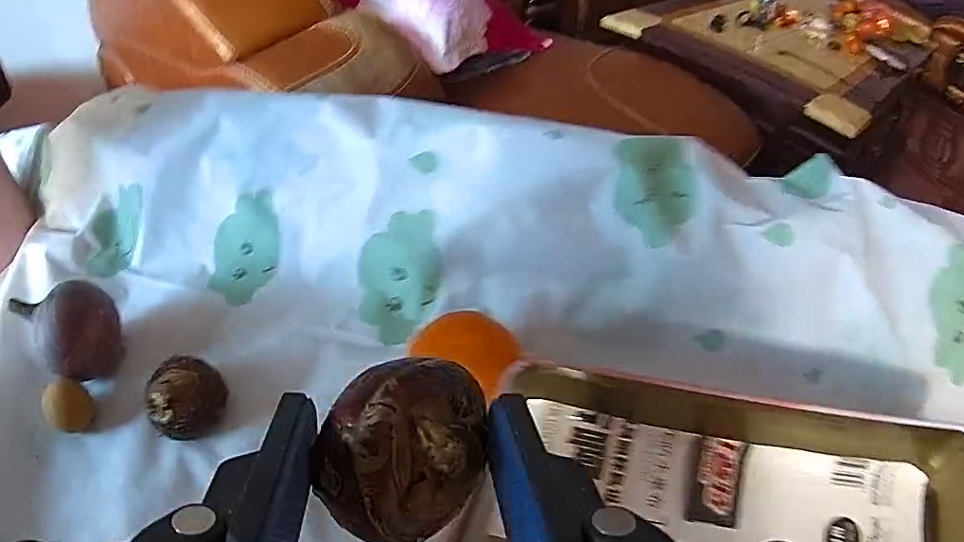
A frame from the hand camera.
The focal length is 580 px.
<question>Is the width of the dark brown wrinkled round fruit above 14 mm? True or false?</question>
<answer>True</answer>
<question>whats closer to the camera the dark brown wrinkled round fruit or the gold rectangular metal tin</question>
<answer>The dark brown wrinkled round fruit</answer>
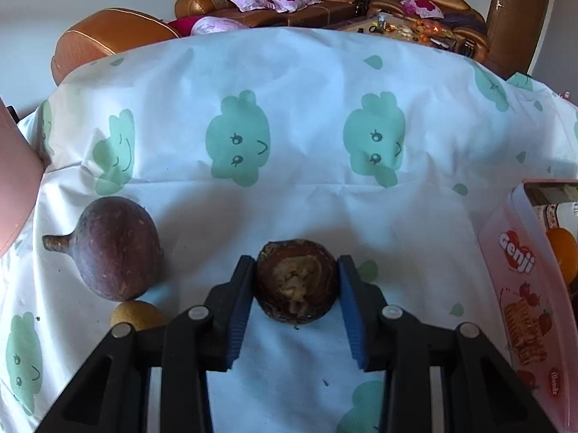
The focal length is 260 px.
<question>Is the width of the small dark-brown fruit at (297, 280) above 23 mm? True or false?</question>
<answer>True</answer>
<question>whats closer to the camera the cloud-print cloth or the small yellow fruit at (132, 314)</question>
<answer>The small yellow fruit</answer>
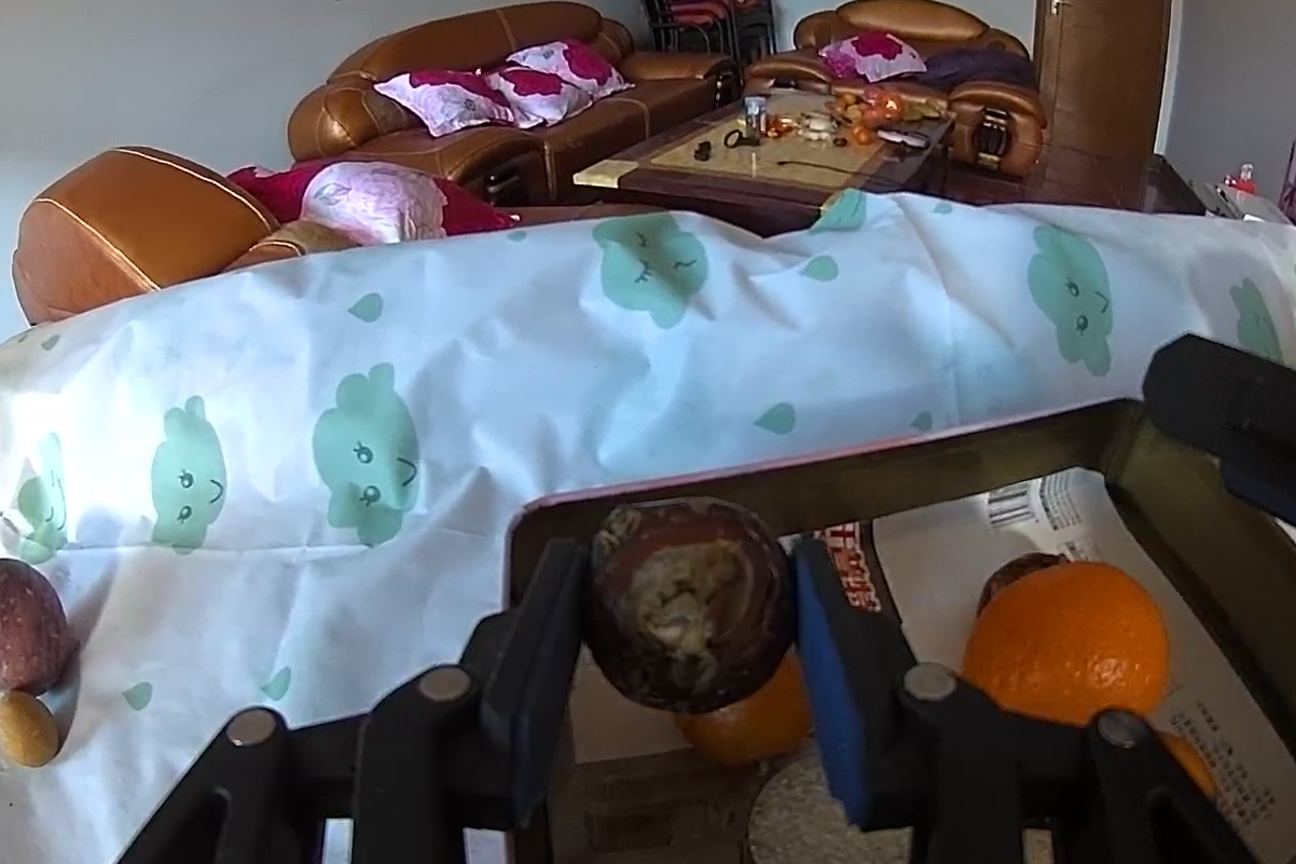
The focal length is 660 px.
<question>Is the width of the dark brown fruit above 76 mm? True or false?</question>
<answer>False</answer>
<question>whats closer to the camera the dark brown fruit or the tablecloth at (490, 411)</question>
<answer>The dark brown fruit</answer>
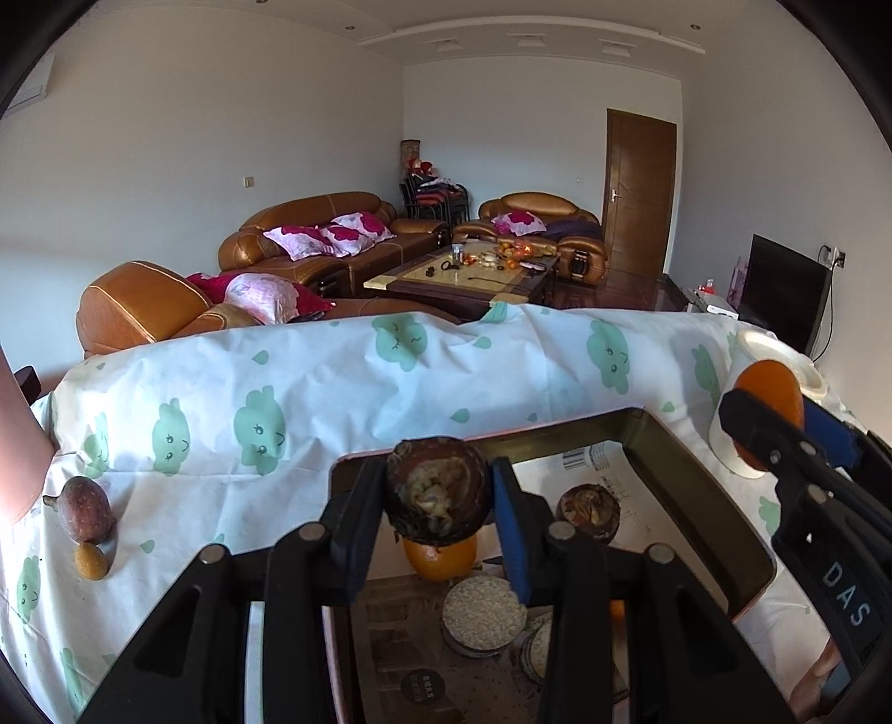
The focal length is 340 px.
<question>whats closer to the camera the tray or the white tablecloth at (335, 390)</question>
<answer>The tray</answer>
